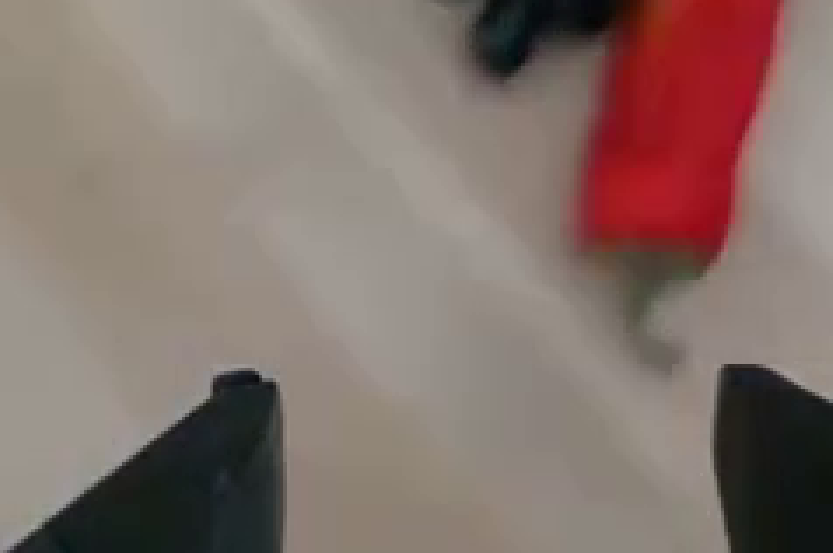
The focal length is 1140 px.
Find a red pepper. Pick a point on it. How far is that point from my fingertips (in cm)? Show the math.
Where the fingertips would meet: at (494, 434), depth ~ 10.9 cm
Red pepper: at (684, 85), depth ~ 22.4 cm
Forward = object depth - fingertip depth = 22.4 - 10.9 = 11.5 cm
Right of the fingertips ~ 4.9 cm
Down from the fingertips ~ -4.9 cm
Straight-line distance = sqrt(forward**2 + right**2 + down**2) = sqrt(11.5**2 + 4.9**2 + (-4.9)**2) = 13.4 cm
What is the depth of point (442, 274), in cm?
25.9
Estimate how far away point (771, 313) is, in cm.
24.6
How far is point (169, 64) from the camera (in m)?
0.277
